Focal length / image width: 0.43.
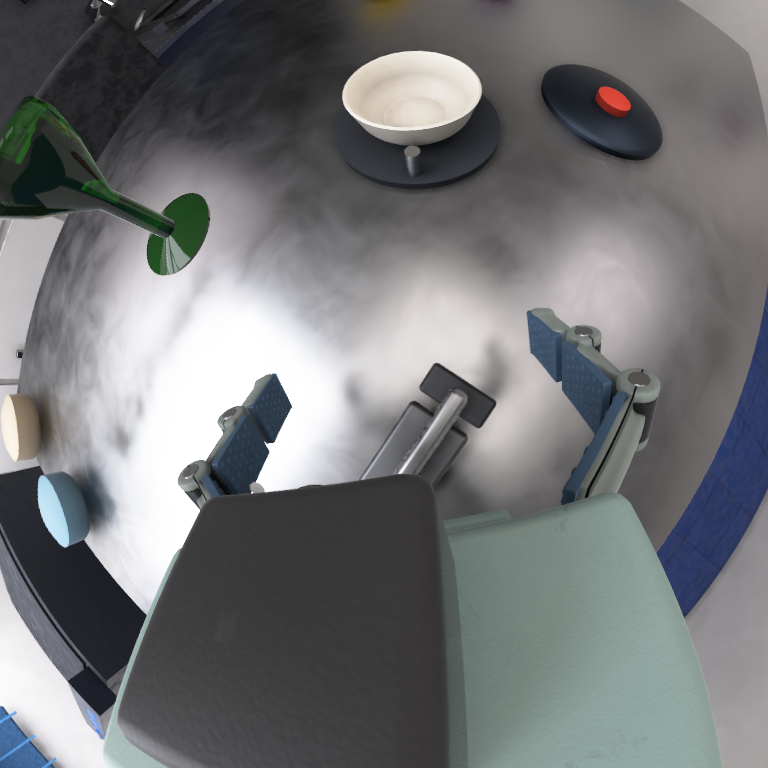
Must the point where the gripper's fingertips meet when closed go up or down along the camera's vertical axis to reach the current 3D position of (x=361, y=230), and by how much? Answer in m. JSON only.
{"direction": "up", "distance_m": 0.111}

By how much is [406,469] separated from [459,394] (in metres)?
0.059

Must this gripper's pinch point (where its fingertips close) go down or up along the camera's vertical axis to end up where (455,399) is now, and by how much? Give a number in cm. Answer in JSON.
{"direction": "down", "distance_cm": 2.2}

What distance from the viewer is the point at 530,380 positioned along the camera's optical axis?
0.737 feet

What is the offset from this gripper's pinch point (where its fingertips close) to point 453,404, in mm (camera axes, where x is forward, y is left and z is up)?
(29, -34, -25)

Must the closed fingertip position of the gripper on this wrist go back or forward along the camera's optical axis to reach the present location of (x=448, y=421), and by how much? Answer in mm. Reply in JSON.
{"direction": "forward", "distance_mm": 30}

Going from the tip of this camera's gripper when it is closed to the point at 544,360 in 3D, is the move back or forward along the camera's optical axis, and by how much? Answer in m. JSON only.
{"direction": "back", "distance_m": 0.028}

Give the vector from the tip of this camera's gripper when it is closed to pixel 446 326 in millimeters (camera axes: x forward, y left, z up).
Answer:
(63, -36, 30)

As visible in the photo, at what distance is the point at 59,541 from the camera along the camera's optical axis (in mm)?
268

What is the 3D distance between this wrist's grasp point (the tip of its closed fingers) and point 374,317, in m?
0.082

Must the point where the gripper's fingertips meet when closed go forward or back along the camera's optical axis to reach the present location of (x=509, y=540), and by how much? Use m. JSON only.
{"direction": "back", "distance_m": 0.129}

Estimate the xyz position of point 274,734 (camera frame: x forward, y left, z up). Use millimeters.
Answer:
(13, 8, -25)

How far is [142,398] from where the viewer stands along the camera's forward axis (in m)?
0.288

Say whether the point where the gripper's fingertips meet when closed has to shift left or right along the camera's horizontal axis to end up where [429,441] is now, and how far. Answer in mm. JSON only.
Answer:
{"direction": "right", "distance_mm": 20}

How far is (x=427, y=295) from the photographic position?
236 millimetres

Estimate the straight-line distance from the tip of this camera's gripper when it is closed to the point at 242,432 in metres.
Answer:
0.087

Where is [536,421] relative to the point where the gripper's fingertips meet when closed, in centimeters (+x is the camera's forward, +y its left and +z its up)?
(5.3, -10.4, -4.0)

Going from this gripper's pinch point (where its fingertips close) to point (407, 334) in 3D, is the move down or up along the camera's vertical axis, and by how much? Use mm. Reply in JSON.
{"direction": "up", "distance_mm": 24}
